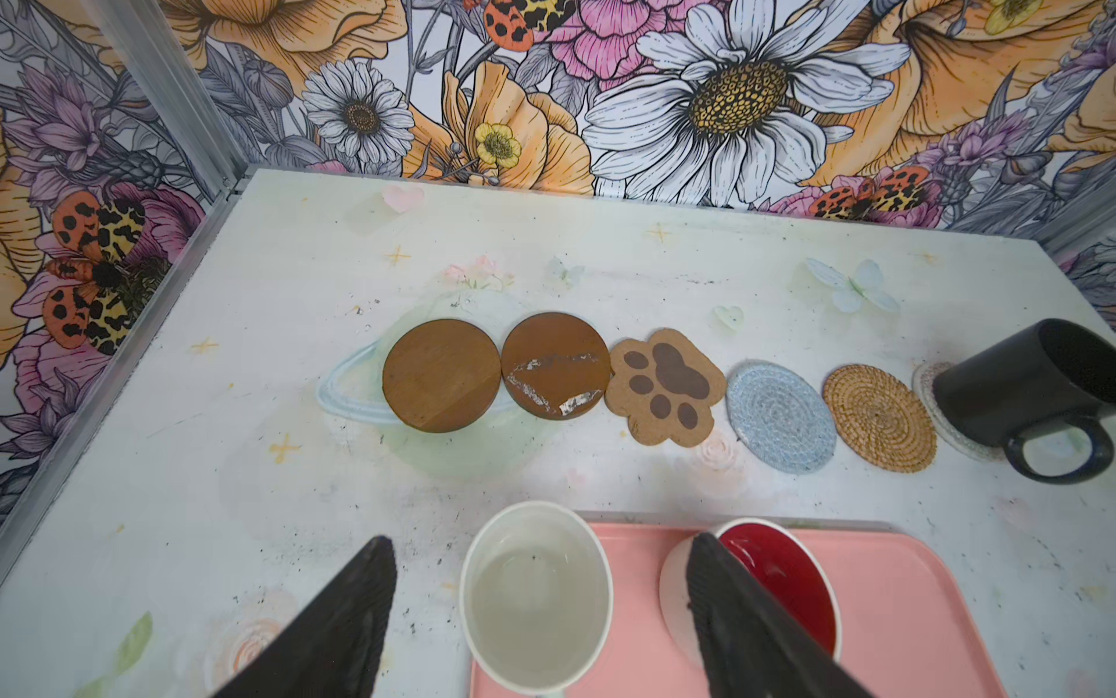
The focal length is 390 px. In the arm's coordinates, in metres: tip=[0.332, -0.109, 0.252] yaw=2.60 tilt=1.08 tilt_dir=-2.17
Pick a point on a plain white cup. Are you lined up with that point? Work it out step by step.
Plain white cup: at (534, 598)
Going straight down, the gripper lands at: (509, 608)
Error right in the picture ~ 0.018 m
Error up in the picture ~ 0.005 m
Picture right, in the arm's axes = (cos(yaw), sin(yaw)) = (cos(2.60), sin(2.60)) = (-0.857, 0.516)
Picture up, in the arm's axes = (-sin(yaw), cos(yaw)) = (-0.516, -0.857)
Move = error right * picture right + error up * picture up = 0.018 * (-0.857, 0.516) + 0.005 * (-0.516, -0.857) = (-0.018, 0.005) m
Target = tip + move = (0.332, -0.109) + (-0.018, 0.005) = (0.314, -0.104) m
Distance to move = sqrt((-0.018)**2 + 0.005**2) = 0.019 m
Lined up (within 0.02 m)? 0.019 < 0.02, so yes
